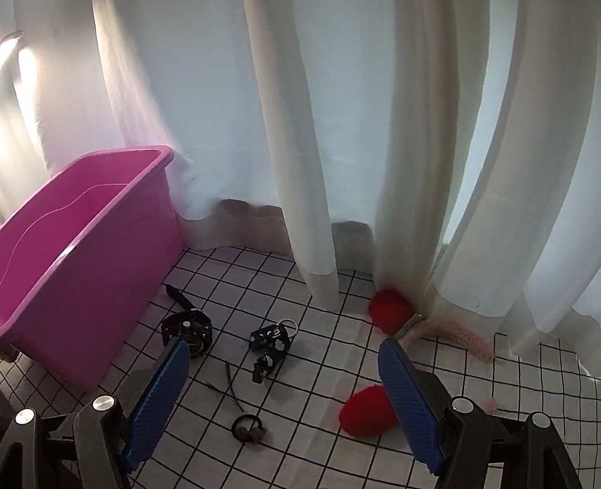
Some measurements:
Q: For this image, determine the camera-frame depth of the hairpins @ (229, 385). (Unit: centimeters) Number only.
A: 32.5
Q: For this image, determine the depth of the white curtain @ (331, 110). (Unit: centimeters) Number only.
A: 31.8
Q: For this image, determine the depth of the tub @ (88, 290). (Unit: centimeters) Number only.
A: 27.9
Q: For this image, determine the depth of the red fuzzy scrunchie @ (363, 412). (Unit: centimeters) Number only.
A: 27.2
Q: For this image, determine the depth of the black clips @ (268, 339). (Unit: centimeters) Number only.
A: 35.2
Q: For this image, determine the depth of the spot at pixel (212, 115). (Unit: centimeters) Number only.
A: 37.2
